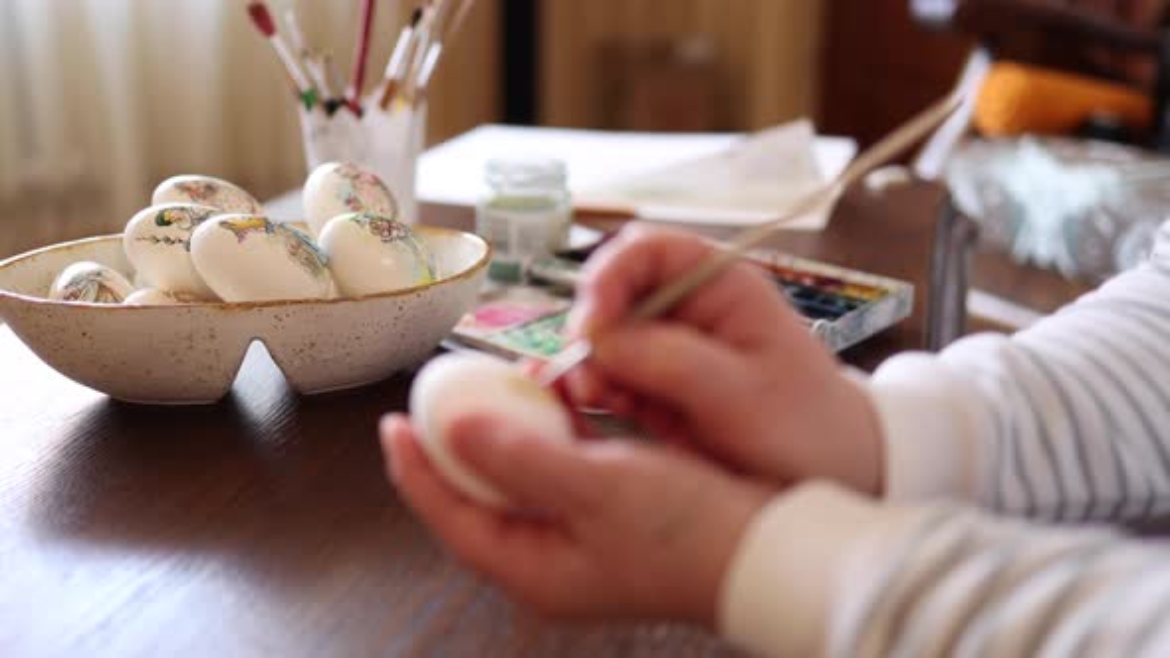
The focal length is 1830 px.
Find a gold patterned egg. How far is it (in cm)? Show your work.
Pixel: (258, 260)
Opposite edges: (191, 242), (332, 278)
Span in the image = sqrt((332 - 191)^2 + (278 - 242)^2) = 146 px
Actual span ≈ 5.7 cm
Distance = focal length * actual span / span in the image = 1830 * 5.7 / 146 = 71.4 cm
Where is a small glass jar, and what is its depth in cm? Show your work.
Pixel: (524, 215)
Opposite edges: (508, 282), (536, 159)
Span in the image = sqrt((536 - 508)^2 + (282 - 159)^2) = 126 px
Actual span ≈ 6.6 cm
Distance = focal length * actual span / span in the image = 1830 * 6.6 / 126 = 95.9 cm
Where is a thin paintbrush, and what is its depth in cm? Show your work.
Pixel: (766, 230)
Opposite edges: (540, 377), (960, 100)
Span in the image = sqrt((960 - 540)^2 + (377 - 100)^2) = 503 px
Actual span ≈ 16.2 cm
Distance = focal length * actual span / span in the image = 1830 * 16.2 / 503 = 58.9 cm
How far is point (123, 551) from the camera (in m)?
0.630
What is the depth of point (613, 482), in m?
0.542
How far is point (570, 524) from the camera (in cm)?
55.0
